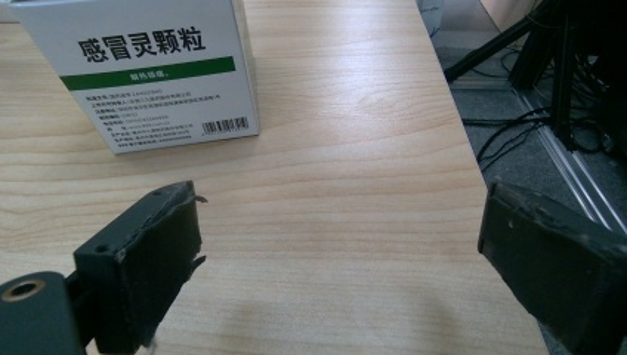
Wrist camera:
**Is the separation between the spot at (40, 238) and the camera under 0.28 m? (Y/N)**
Y

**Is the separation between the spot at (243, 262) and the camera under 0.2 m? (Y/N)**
Y

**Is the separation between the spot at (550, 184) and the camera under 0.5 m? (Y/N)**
N

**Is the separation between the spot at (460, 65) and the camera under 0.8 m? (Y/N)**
N

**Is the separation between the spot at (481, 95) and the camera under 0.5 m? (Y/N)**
N

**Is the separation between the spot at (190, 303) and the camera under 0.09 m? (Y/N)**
N

